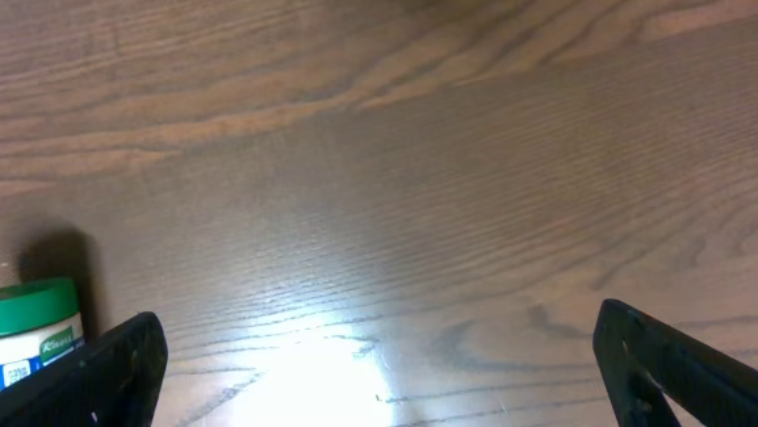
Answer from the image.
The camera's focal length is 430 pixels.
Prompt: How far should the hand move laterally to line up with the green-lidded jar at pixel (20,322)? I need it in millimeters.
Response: 229 to the left

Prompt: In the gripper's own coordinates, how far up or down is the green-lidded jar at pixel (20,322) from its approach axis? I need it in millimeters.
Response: 123 down

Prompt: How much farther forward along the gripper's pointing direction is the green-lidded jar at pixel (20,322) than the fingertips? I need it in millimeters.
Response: 141

